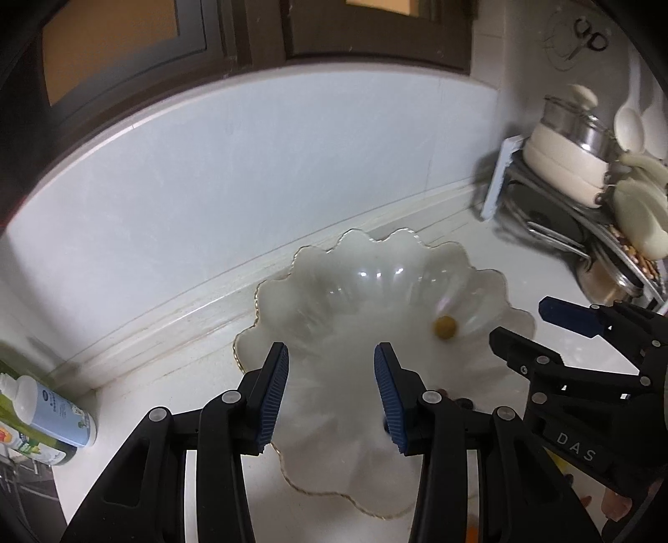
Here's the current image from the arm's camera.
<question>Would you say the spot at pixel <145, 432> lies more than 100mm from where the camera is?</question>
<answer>No</answer>
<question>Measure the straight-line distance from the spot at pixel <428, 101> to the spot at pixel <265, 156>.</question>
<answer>About 219mm</answer>
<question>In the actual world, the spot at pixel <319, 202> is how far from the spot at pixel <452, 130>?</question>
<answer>About 240mm</answer>
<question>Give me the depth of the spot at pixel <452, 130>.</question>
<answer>About 303mm</answer>
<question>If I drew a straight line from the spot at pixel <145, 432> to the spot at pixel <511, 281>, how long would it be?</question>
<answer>About 430mm</answer>
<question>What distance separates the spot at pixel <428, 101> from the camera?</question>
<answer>About 248mm</answer>
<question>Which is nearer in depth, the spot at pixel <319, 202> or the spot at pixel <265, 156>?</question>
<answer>The spot at pixel <265, 156></answer>
